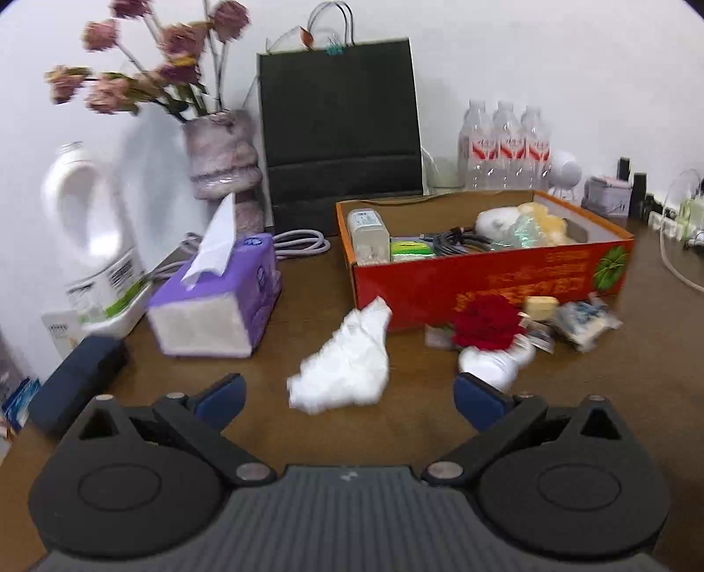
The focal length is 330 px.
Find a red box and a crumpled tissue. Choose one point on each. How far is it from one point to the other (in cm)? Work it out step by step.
Red box: at (489, 282), depth ≈ 26.5 cm
Crumpled tissue: at (348, 361), depth ≈ 22.6 cm
Offset in the image plane ≈ 13.3 cm
Depth offset = 26.5 - 22.6 = 3.9 cm
Straight-line distance = √(offset in the image plane² + depth offset²) = √(13.3² + 3.9²) = 13.9 cm
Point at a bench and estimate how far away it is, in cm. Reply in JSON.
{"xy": [409, 423], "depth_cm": 20.3}
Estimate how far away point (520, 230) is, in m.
0.345
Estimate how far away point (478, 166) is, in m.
0.549
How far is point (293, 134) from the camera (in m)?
0.466
